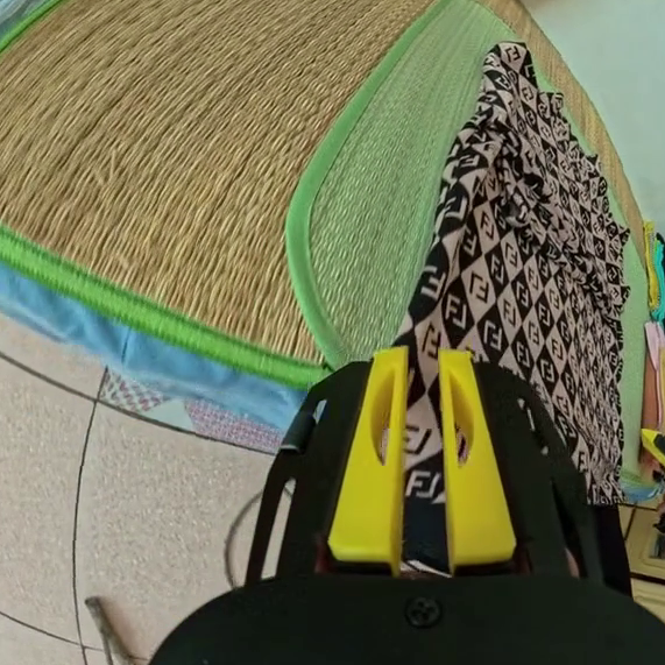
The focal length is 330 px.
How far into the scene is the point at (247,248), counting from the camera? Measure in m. 0.199 m
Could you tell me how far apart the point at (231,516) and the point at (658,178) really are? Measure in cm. 174.0 cm
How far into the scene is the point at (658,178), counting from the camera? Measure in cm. 72.6 cm
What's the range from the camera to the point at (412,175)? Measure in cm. 27.9 cm
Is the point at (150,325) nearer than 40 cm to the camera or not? yes
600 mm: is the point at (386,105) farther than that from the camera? no
